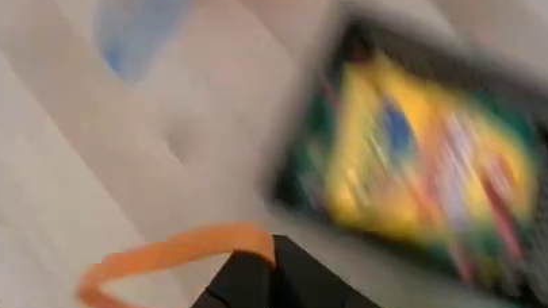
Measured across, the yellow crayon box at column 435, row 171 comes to 0.102 meters.
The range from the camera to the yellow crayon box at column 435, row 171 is 0.220 meters.
